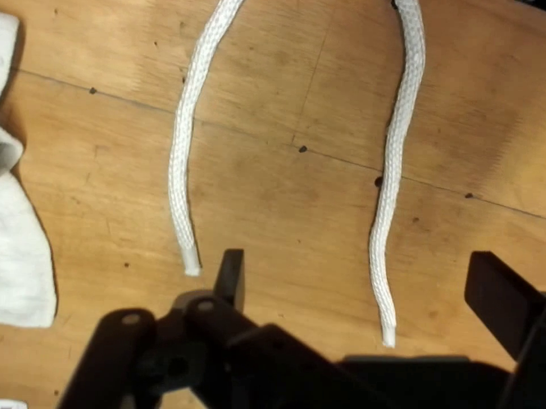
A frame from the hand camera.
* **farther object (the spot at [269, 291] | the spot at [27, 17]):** The spot at [269, 291].
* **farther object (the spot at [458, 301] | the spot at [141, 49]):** The spot at [458, 301].
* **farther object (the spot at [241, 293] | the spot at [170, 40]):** The spot at [170, 40].
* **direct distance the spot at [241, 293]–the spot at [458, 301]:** 12.6 in.
